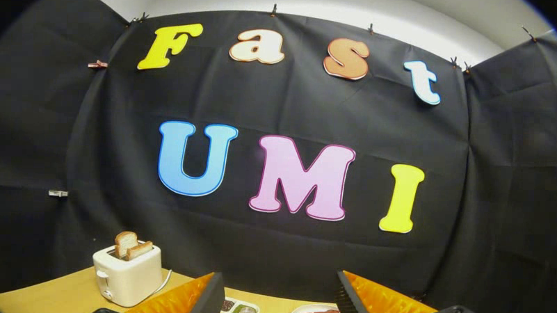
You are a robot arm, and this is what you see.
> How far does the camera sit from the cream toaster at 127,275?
0.381 metres
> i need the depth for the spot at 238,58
0.873 metres
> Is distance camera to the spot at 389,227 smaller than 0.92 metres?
yes
